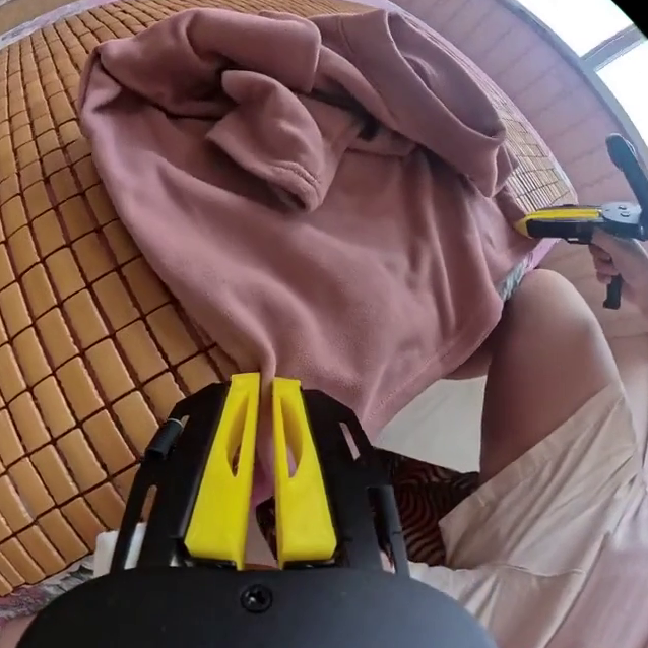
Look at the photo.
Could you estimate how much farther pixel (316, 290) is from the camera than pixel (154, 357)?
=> ~4.5 cm
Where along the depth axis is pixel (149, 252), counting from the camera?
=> ~16.3 cm
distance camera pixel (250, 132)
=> ~19.6 cm
